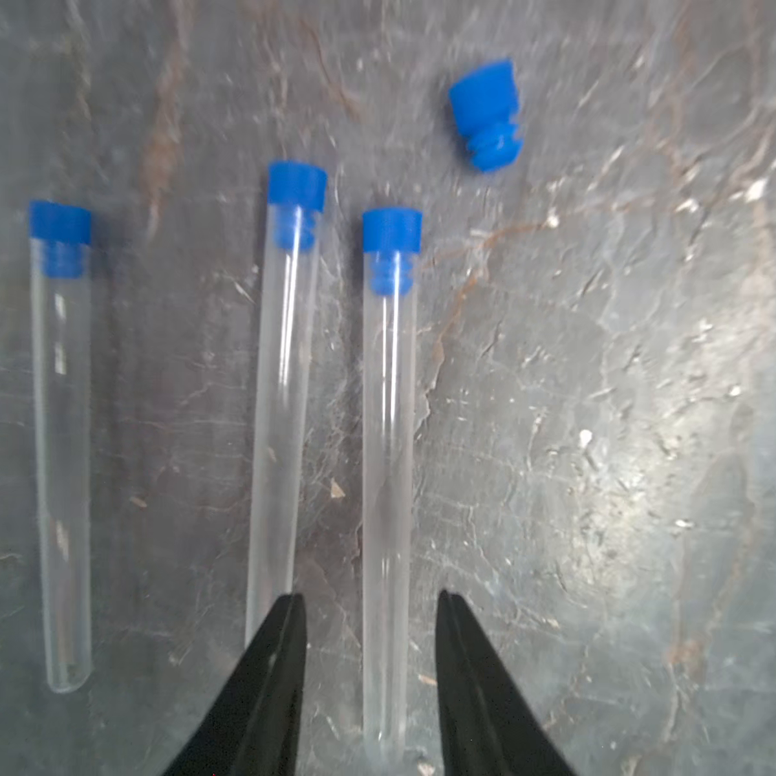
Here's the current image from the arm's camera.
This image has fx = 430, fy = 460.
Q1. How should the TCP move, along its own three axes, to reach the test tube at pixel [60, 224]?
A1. left: 93 mm, then up: 67 mm, then forward: 74 mm

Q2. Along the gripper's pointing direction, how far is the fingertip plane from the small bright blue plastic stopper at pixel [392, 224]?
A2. about 56 mm

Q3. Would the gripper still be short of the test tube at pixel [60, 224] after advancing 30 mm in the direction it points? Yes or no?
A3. yes

